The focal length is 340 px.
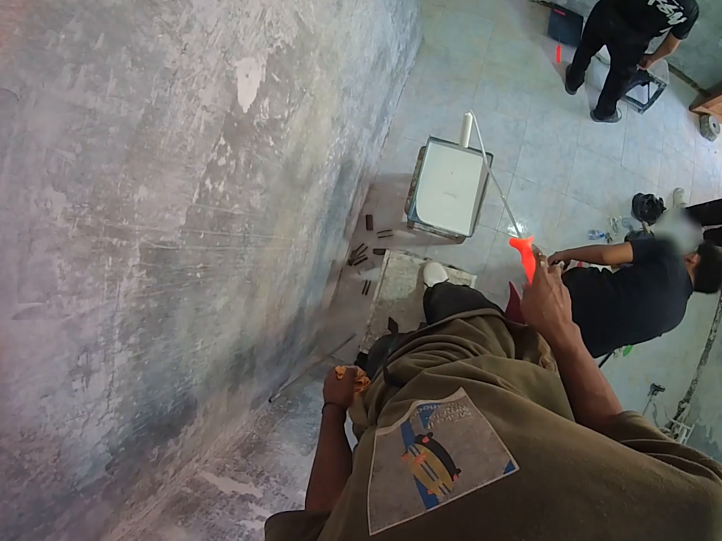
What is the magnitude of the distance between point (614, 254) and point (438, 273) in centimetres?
67.7

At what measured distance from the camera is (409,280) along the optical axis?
1.361m

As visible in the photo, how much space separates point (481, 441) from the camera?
251 mm

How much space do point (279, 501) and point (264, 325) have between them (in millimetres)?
613

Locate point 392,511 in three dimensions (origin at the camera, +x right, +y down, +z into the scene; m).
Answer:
(0.022, 0.189, 0.220)

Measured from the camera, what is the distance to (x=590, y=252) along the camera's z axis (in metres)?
1.043

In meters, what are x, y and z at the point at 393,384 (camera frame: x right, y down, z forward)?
(0.044, 0.160, 0.460)

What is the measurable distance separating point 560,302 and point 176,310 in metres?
0.714

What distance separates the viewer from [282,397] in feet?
5.019

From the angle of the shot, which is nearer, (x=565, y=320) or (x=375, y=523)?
(x=375, y=523)

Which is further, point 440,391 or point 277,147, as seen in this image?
point 277,147

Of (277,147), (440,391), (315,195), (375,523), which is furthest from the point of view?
(315,195)

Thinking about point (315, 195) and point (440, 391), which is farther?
point (315, 195)

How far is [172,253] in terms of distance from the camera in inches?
23.22

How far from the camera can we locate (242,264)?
2.912ft

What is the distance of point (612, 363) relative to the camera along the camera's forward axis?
192.9 centimetres

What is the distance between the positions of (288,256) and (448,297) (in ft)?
2.060

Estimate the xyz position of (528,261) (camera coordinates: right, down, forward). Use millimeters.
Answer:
(285, -14, 537)

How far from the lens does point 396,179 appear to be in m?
2.097

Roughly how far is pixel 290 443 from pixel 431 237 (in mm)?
1420

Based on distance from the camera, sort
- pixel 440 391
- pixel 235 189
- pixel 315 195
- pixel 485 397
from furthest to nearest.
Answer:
pixel 315 195, pixel 235 189, pixel 440 391, pixel 485 397

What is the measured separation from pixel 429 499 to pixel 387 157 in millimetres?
2033

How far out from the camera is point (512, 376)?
38.7 cm
